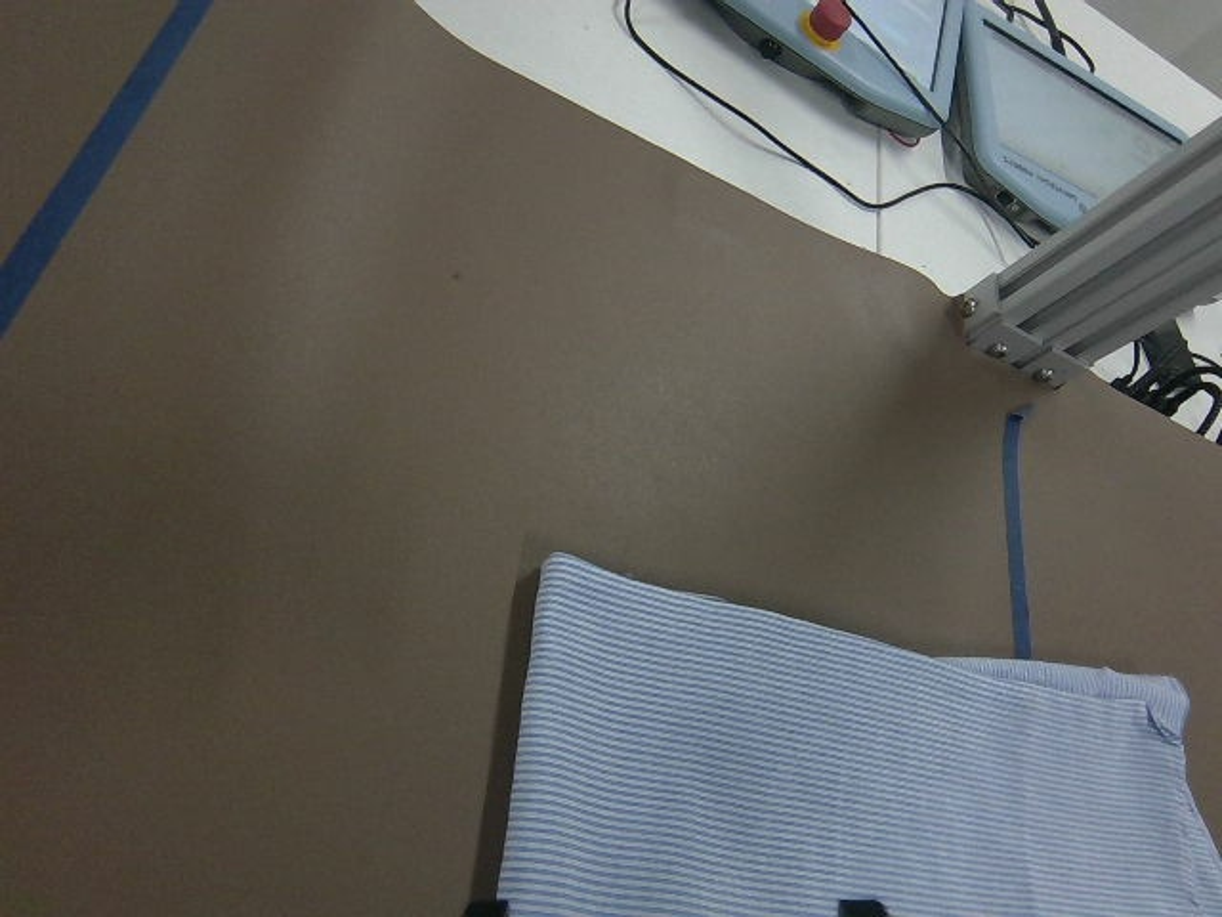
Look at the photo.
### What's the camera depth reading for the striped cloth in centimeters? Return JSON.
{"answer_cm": 29.3}

